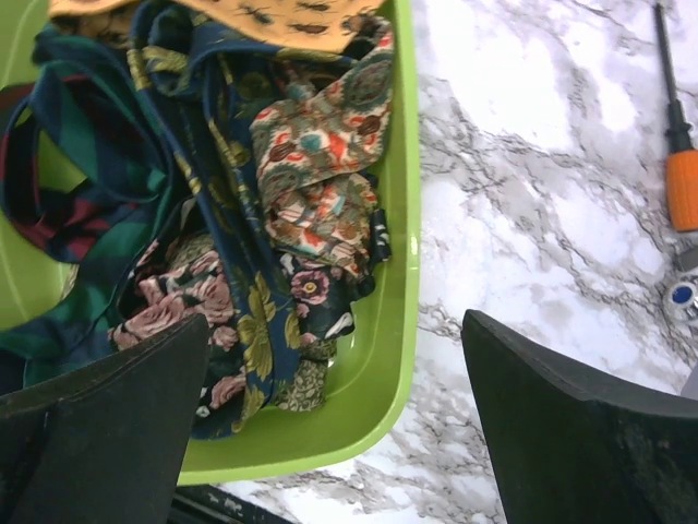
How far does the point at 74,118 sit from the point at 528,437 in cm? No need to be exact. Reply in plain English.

Estimated: 27 centimeters.

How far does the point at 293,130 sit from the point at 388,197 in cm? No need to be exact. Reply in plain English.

Estimated: 8 centimeters.

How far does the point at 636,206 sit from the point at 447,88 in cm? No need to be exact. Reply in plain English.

Estimated: 19 centimeters.

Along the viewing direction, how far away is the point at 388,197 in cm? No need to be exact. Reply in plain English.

29 centimeters or so.

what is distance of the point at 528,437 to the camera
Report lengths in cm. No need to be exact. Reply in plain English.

The point at 528,437 sits about 9 centimeters away.

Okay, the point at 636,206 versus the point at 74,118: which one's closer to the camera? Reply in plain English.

The point at 74,118 is nearer.

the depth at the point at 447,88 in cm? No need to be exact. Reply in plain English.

Its depth is about 33 centimeters.

